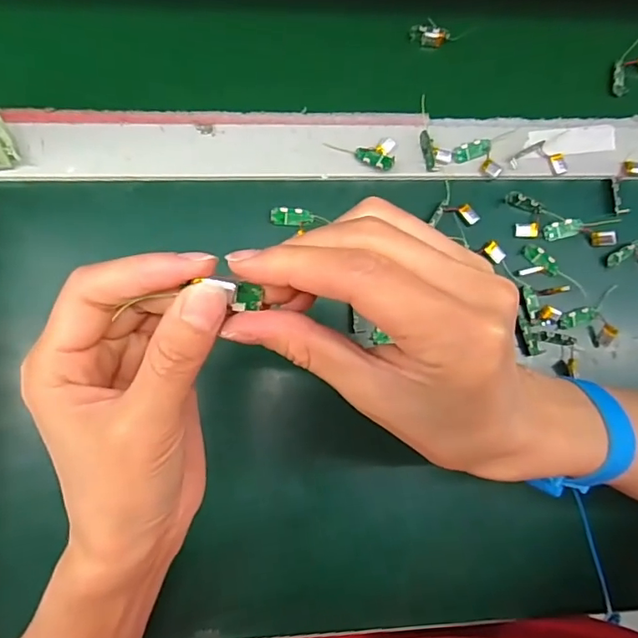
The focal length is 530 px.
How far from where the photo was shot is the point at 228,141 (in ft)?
1.217

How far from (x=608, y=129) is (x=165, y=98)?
2.526 feet

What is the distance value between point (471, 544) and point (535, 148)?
282 millimetres

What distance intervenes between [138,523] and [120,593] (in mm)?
49

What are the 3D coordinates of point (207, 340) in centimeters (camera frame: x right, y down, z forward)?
(-3.9, 0.8, 18.7)

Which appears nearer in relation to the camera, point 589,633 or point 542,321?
point 589,633

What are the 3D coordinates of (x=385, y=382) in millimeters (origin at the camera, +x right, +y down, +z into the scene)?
(23, 22, 184)

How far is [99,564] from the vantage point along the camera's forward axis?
7.85 inches

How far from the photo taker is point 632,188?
376 mm

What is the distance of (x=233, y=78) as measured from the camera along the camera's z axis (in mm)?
936

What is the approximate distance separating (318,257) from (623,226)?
0.299 metres

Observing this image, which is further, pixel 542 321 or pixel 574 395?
pixel 542 321

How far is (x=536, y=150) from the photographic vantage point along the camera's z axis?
0.377 m

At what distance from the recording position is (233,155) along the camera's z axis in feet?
1.218

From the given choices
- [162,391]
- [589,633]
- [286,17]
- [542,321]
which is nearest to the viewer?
[162,391]

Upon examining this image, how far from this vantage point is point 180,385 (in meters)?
0.184

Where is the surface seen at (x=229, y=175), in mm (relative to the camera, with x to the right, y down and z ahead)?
(-62, -101, 371)

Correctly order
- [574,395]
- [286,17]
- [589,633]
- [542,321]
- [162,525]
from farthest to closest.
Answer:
[286,17]
[542,321]
[589,633]
[574,395]
[162,525]

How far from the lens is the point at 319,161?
373 mm

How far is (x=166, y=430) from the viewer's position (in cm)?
18.5

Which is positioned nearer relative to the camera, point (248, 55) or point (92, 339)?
point (92, 339)

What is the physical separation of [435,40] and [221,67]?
0.632m

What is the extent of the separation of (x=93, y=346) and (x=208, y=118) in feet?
0.770
